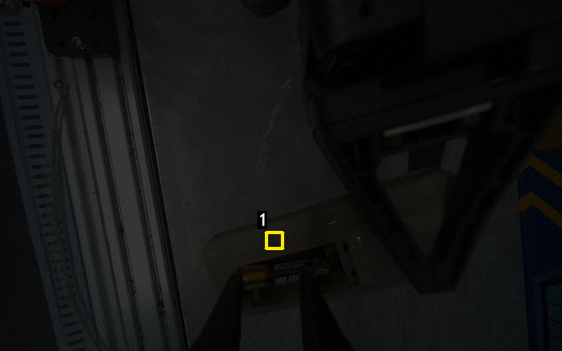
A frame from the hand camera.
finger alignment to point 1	0.1 centimeters to the right, 1.3 centimeters up.
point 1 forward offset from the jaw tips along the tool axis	1.2 centimeters.
